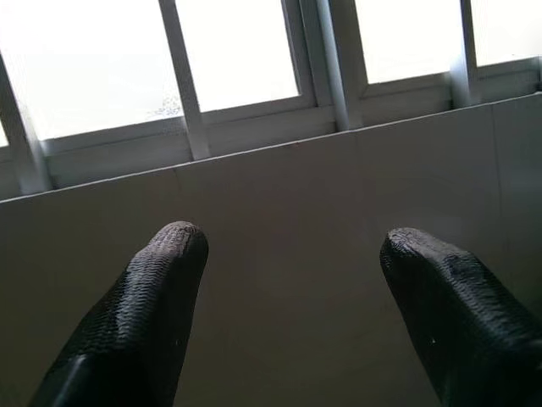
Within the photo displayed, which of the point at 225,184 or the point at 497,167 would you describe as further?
the point at 497,167

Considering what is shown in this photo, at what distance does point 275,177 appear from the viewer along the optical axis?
357 millimetres

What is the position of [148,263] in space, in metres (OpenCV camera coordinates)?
(-0.027, 0.013, 0.074)

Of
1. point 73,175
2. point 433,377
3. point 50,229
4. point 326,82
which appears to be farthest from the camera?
point 326,82

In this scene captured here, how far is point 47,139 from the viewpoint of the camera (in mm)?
380

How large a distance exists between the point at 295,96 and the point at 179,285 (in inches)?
16.10

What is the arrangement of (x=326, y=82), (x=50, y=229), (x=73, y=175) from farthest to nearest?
(x=326, y=82) > (x=73, y=175) > (x=50, y=229)

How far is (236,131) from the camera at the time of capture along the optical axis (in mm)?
431

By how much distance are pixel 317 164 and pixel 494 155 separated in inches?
9.58

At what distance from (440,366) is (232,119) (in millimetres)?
395

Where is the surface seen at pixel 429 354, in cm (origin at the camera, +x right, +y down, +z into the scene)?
(3.6, 3.4, 7.8)

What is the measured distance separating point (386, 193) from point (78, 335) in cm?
37.5

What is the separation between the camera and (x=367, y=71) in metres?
0.48

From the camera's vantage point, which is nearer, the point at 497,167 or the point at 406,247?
the point at 406,247

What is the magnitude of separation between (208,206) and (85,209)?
0.363 feet

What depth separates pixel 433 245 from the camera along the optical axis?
0.272 ft

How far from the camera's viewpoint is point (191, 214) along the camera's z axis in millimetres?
338

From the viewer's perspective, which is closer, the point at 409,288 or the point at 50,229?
the point at 409,288

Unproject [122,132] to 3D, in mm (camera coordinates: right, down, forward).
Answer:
(-174, -80, 399)

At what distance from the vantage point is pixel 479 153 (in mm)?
427

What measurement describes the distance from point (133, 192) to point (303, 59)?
278 millimetres

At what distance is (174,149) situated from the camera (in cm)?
41.1

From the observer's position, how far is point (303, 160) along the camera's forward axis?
1.194 ft
